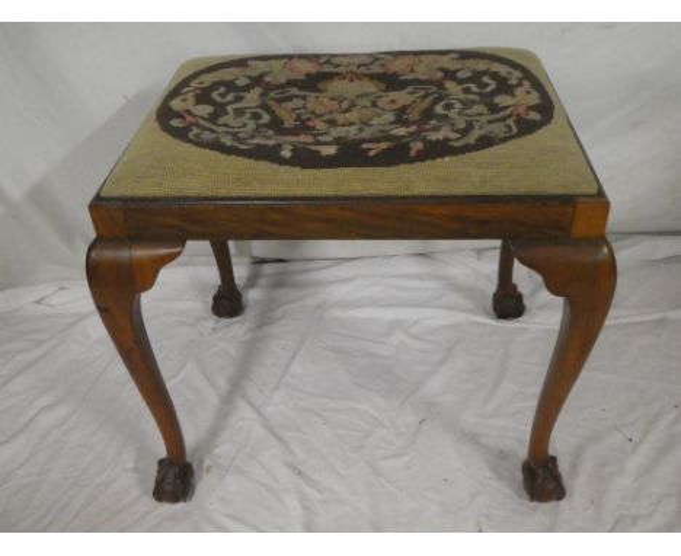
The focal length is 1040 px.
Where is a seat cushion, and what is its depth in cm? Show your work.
Location: (354, 127)
Opposite edges: (136, 136), (568, 122)
Size in pixels = √((568 − 136)² + (136 − 122)²) = 432 px
Actual size ≈ 47.2 cm
Distance from the camera = focal length × actual size / size in pixels = 1040 × 47.2 / 432 = 113.6 cm
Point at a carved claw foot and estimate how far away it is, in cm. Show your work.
Location: (543, 481)
Opposite edges: (526, 462), (559, 499)
Size in pixels = √((559 − 526)² + (499 − 462)²) = 50 px
Actual size ≈ 6.1 cm
Distance from the camera = focal length × actual size / size in pixels = 1040 × 6.1 / 50 = 126.9 cm
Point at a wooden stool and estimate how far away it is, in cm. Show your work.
Location: (358, 188)
Opposite edges: (92, 201), (603, 192)
Size in pixels = √((603 − 92)² + (201 − 192)²) = 511 px
Actual size ≈ 53.2 cm
Distance from the camera = focal length × actual size / size in pixels = 1040 × 53.2 / 511 = 108.3 cm
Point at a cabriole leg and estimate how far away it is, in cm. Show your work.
Location: (133, 341)
Opposite edges: (115, 242), (179, 501)
Size in pixels = √((179 − 115)² + (501 − 242)²) = 267 px
Actual size ≈ 28.5 cm
Distance from the camera = focal length × actual size / size in pixels = 1040 × 28.5 / 267 = 111.0 cm
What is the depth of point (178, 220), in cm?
106.7
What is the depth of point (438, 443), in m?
1.355
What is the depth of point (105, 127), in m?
1.566
